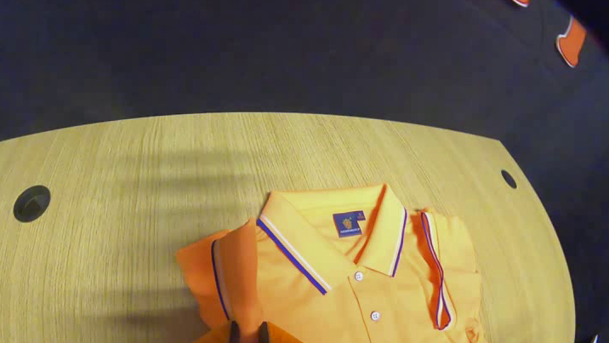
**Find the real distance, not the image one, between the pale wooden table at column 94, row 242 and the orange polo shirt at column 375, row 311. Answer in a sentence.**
Going straight from the pale wooden table at column 94, row 242 to the orange polo shirt at column 375, row 311 covers 28.6 cm.

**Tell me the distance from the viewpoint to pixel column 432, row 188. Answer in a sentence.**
Pixel column 432, row 188 lies at roughly 38.9 cm from the camera.

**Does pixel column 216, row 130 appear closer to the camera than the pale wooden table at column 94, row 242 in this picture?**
No

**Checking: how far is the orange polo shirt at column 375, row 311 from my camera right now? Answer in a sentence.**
The orange polo shirt at column 375, row 311 has a depth from the camera of 22.2 cm.

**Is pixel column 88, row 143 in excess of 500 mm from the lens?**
No

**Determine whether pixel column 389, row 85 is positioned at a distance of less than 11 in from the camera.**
No

